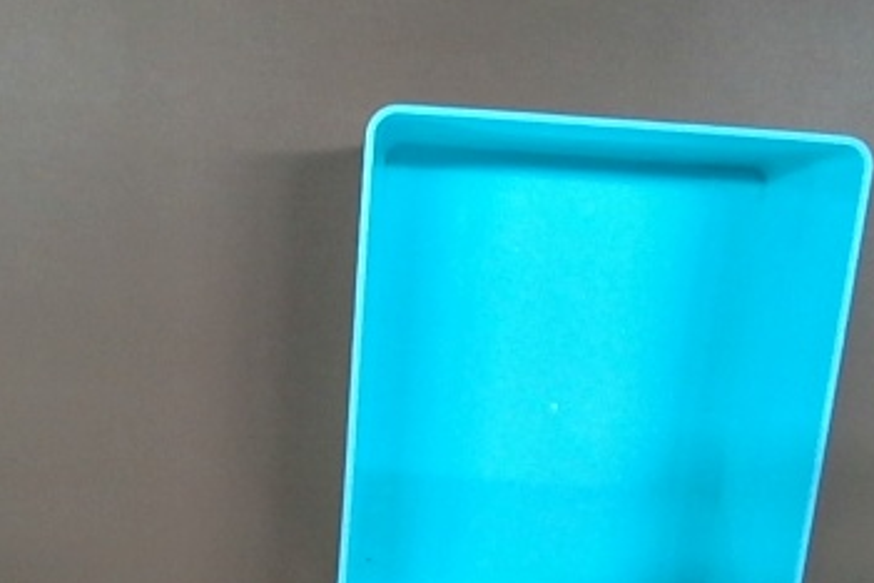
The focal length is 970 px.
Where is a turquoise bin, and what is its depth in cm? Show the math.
Location: (601, 305)
Edge pixels: (349, 412), (821, 445)
Size in pixels = sqrt((821 - 349)^2 + (445 - 412)^2) = 473 px
Real size ≈ 25.9 cm
Depth = focal length * real size / size in pixels = 970 * 25.9 / 473 = 53.1 cm
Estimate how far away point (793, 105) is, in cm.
53.3
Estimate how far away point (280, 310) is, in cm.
56.3
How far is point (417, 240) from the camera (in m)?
0.555
